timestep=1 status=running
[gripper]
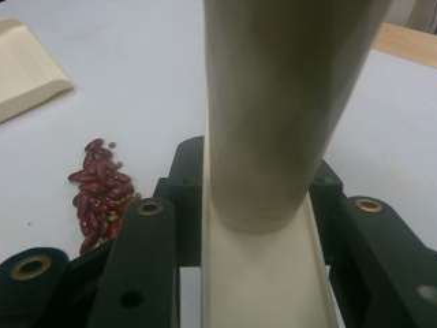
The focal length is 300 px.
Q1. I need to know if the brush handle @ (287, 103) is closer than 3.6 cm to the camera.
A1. nope

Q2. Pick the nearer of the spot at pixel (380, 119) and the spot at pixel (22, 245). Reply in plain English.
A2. Of the spot at pixel (380, 119) and the spot at pixel (22, 245), the shallower in depth is the spot at pixel (22, 245).

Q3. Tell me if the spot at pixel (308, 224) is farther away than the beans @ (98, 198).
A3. nope

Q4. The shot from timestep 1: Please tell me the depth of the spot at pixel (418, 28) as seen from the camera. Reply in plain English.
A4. Measured from the camera, the spot at pixel (418, 28) is 124.9 cm away.

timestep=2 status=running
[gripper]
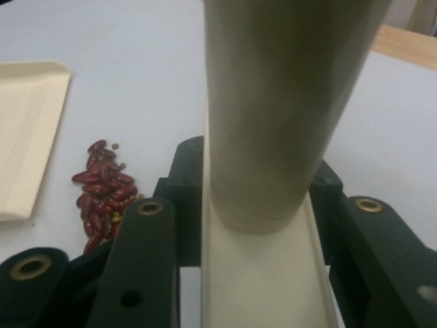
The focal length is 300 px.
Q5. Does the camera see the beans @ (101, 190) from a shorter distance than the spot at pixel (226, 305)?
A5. nope

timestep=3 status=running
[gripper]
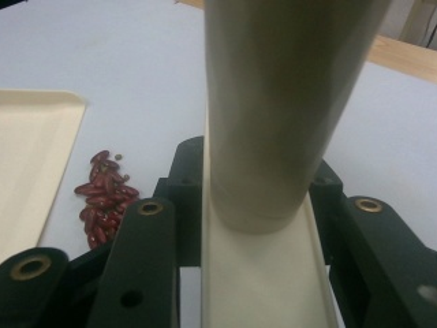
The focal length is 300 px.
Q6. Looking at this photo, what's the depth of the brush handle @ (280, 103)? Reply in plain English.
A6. Relative to the camera, the brush handle @ (280, 103) sits at a depth of 5.1 cm.

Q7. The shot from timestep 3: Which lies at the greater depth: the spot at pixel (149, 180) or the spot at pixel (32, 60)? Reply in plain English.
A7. Of the spot at pixel (149, 180) and the spot at pixel (32, 60), the one farther from the camera is the spot at pixel (32, 60).

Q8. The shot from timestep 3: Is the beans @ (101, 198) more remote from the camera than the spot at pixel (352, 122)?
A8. nope

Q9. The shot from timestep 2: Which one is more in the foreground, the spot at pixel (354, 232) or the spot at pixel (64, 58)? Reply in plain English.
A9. Comparing the spot at pixel (354, 232) with the spot at pixel (64, 58), the nearer to the camera is the spot at pixel (354, 232).

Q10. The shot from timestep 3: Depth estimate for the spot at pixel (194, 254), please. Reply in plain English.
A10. The spot at pixel (194, 254) has a depth from the camera of 8.1 cm.

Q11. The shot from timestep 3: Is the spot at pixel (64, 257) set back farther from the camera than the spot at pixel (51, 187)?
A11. nope

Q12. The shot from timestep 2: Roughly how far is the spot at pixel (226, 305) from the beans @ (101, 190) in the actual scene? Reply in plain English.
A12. A straight line from the spot at pixel (226, 305) to the beans @ (101, 190) would be 15.8 cm long.

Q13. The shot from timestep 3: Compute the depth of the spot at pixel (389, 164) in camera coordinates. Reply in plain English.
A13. The range from the camera to the spot at pixel (389, 164) is 21.0 cm.

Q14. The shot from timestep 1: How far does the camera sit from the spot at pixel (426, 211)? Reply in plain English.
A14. The spot at pixel (426, 211) lies at roughly 17.6 cm from the camera.

